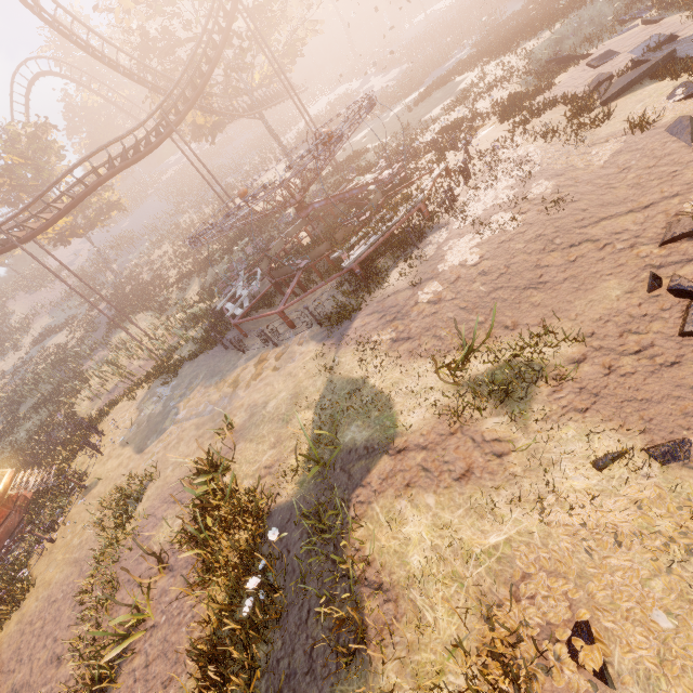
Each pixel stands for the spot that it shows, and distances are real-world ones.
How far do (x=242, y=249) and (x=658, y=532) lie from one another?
27.6 m

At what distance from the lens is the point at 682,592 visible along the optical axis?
3158 millimetres

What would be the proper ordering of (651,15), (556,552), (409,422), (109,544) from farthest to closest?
(651,15) > (109,544) > (409,422) > (556,552)

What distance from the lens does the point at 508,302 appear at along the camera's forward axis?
7.35m

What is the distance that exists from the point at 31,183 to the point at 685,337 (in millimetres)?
45901

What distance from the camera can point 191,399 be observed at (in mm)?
13461

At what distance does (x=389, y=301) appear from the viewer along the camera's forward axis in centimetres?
966

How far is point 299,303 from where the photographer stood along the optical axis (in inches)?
568

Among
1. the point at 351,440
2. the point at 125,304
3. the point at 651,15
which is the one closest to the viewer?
the point at 351,440

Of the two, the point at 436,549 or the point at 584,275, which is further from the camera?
the point at 584,275

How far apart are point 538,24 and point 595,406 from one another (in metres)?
26.2

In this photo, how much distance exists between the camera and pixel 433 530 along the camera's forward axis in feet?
15.4

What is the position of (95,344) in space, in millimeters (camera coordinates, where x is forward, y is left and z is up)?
(29641, 21443, 139)

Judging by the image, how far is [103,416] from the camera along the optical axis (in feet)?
61.4

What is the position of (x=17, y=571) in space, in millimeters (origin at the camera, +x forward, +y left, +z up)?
(10820, 10262, -7016)

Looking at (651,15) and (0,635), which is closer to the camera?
(0,635)

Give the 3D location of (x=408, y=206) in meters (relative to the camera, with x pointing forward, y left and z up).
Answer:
(11.83, -2.13, 4.79)

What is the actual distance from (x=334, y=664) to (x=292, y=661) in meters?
0.68

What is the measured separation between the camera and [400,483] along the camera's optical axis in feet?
18.3

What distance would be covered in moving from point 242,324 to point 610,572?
15633 mm

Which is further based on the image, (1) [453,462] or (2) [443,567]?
(1) [453,462]

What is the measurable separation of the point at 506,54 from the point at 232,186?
34.9 m

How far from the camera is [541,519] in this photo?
4145 millimetres
